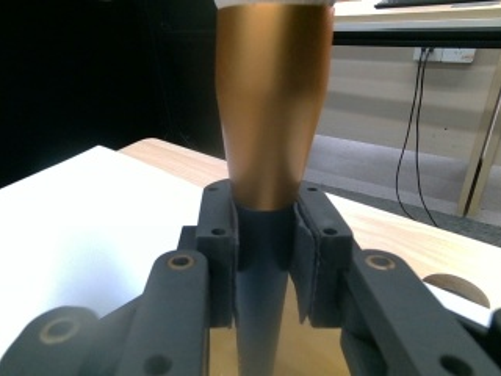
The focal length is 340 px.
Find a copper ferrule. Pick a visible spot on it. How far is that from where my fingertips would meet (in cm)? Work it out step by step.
Where the fingertips would meet: pixel (256, 207), depth ≈ 11.2 cm
Copper ferrule: pixel (273, 35), depth ≈ 6.5 cm
Forward = object depth - fingertip depth = 6.5 - 11.2 = -4.7 cm
Right of the fingertips ≈ 0.0 cm
Down from the fingertips ≈ -3.6 cm
Total distance = √(forward² + right² + down²) = √((-4.7)² + 0.0² + (-3.6)²) = 5.9 cm
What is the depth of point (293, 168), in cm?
8.2
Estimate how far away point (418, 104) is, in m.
1.203
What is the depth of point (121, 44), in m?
1.192
